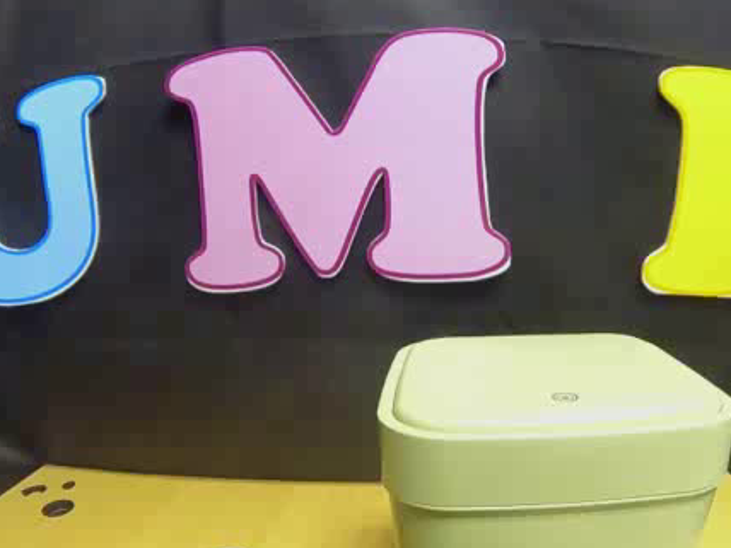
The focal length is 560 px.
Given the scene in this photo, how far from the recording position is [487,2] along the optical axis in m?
0.492

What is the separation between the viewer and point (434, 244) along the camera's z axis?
563 mm

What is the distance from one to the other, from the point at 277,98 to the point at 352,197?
0.472ft

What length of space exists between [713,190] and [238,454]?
27.39 inches

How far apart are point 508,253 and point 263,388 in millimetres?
338

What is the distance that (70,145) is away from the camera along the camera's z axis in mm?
572

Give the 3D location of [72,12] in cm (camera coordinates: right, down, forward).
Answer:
(-36.1, -38.6, 53.7)

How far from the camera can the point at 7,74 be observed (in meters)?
0.558

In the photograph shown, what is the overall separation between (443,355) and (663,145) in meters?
0.361

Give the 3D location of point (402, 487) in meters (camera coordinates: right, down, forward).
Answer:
(0.017, 0.113, 0.241)

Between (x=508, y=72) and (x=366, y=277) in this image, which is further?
(x=366, y=277)

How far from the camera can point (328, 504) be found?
0.644m

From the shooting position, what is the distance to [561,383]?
28.8cm

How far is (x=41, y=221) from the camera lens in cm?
59.8

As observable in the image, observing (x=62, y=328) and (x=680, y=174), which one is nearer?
(x=680, y=174)

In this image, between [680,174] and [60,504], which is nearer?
[680,174]

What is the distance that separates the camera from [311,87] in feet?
1.759

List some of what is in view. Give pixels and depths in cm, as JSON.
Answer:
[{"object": "garbage bin", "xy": [554, 540], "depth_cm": 22.3}]
